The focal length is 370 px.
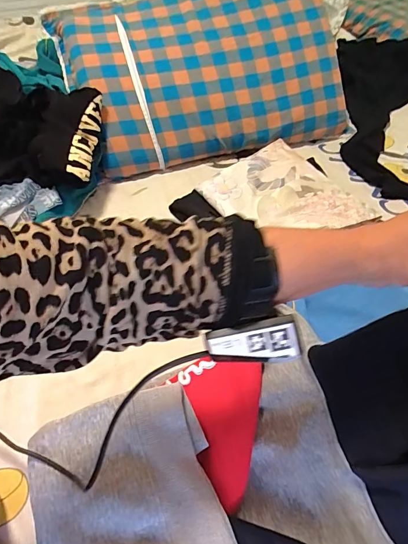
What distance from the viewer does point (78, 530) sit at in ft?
1.119

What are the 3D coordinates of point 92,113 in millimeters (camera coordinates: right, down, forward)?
(-216, -305, 693)

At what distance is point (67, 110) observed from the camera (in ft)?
2.314

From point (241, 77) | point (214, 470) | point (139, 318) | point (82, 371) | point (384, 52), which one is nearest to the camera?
point (139, 318)

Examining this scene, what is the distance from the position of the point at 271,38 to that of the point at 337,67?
17.4cm

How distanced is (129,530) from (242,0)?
3.277 ft

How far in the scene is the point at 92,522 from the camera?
0.346 m

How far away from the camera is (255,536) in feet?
1.248

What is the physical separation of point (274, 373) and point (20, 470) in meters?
0.320

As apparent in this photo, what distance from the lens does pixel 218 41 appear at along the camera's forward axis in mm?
793

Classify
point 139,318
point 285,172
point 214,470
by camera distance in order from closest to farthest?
point 139,318 → point 214,470 → point 285,172

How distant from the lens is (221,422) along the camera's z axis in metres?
0.429

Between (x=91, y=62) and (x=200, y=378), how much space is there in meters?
0.670

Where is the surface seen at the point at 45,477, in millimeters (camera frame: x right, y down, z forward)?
(-166, 214, 378)

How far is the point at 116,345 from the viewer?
0.898ft

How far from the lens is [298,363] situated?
1.416 ft

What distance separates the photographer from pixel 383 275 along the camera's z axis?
0.277m

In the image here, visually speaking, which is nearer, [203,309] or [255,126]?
[203,309]

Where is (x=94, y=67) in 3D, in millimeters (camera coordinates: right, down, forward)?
(-228, -422, 741)

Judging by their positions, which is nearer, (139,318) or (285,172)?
(139,318)

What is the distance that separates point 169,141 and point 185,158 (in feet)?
0.169

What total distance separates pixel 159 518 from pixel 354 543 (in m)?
0.200

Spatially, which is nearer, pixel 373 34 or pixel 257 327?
pixel 257 327
